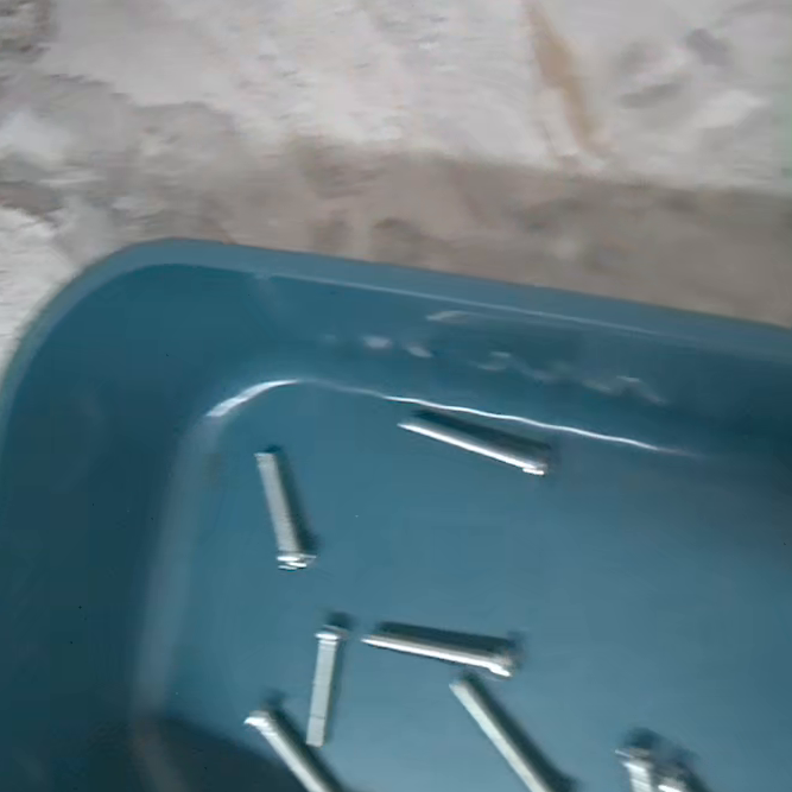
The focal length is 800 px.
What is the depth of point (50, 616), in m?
0.216
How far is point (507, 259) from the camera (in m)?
0.232
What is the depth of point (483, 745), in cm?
22.3
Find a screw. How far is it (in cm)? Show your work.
Pixel: (295, 552)
Edges: (260, 450), (299, 569)
Apparent size = sqrt((299 - 260)^2 + (569 - 450)^2) = 125 px
Real size ≈ 3.5 cm
Depth = focal length * real size / apparent size = 800 * 3.5 / 125 = 22.4 cm
